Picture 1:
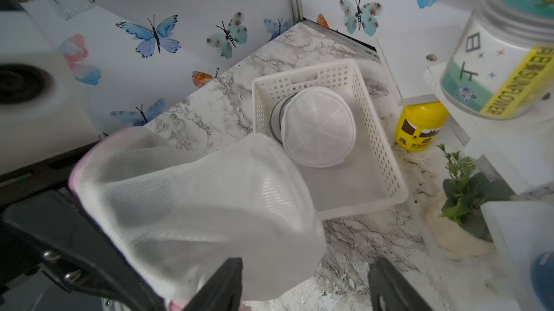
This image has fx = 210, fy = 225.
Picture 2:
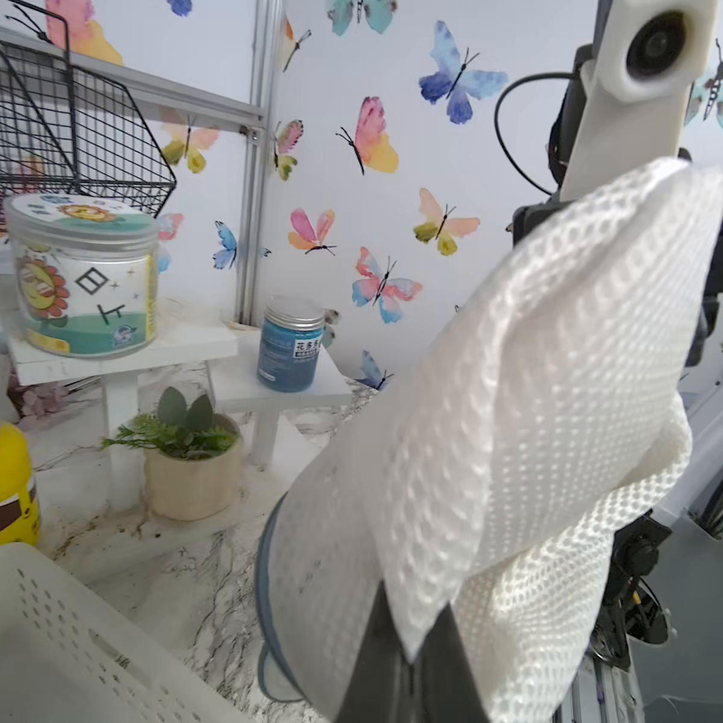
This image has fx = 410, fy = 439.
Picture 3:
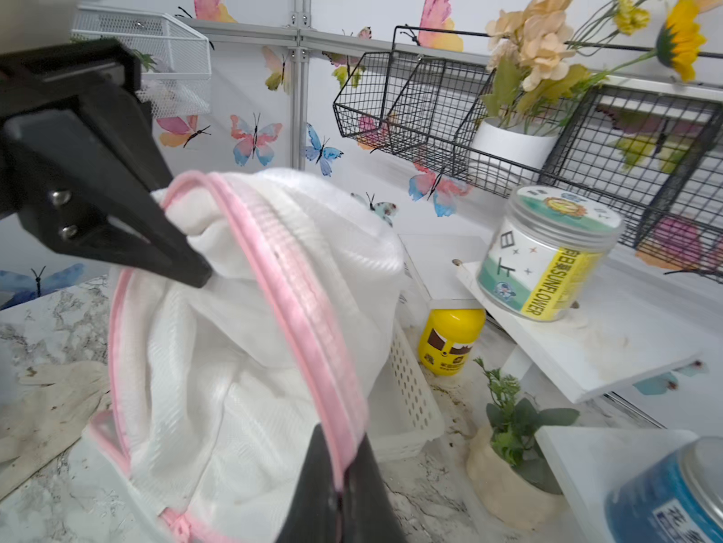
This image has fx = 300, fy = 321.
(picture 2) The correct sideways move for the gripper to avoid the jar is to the right.
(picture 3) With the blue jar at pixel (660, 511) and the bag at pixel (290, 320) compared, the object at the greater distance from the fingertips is the blue jar.
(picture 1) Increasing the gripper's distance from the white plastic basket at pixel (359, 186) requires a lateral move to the left.
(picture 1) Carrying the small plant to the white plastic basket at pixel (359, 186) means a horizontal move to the left in the frame.
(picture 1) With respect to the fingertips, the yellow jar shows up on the right side of the frame.
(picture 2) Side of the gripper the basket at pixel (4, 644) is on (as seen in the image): left
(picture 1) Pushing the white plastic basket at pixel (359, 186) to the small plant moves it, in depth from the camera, closer
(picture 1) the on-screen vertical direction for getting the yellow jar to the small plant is down
